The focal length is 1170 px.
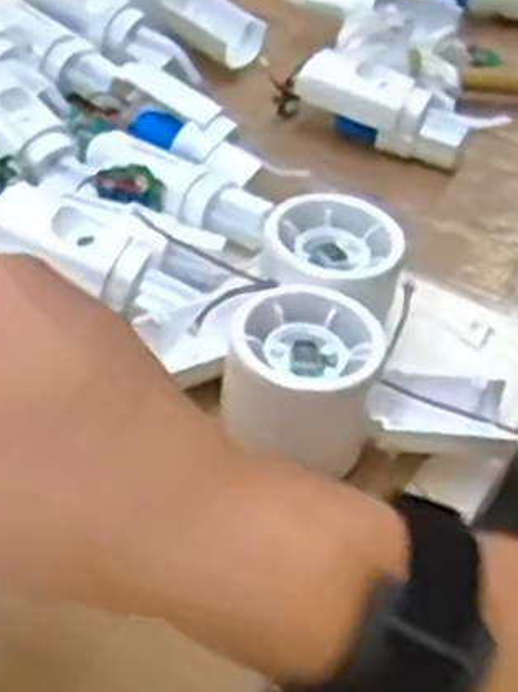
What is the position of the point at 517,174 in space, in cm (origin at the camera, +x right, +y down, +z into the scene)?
(14.0, -9.3, 63.7)

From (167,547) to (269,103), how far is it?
0.417 meters

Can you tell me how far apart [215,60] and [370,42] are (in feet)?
0.287

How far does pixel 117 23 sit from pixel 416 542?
42.1 centimetres

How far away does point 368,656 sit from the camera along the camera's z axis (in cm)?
28.2

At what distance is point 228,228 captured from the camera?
1.772ft

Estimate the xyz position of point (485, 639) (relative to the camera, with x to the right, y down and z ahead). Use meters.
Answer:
(0.055, 0.072, 0.287)

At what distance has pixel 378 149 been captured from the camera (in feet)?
2.044

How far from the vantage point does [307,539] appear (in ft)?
0.906

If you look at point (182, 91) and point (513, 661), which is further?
point (182, 91)

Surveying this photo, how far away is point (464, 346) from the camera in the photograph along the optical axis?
530 mm

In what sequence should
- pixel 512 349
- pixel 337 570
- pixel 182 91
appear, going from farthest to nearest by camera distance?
1. pixel 182 91
2. pixel 512 349
3. pixel 337 570

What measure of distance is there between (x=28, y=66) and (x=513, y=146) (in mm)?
268

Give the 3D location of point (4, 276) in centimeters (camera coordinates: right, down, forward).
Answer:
(-6.5, -1.8, 29.8)

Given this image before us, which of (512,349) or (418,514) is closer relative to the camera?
(418,514)

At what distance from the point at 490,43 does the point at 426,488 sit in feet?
1.218

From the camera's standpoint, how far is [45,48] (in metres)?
0.613

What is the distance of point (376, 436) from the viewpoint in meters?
0.449

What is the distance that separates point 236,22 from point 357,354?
303 mm

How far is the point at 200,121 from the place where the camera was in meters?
0.577

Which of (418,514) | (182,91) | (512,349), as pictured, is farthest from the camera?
(182,91)

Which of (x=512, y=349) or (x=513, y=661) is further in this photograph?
(x=512, y=349)

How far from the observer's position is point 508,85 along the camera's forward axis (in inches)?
26.53
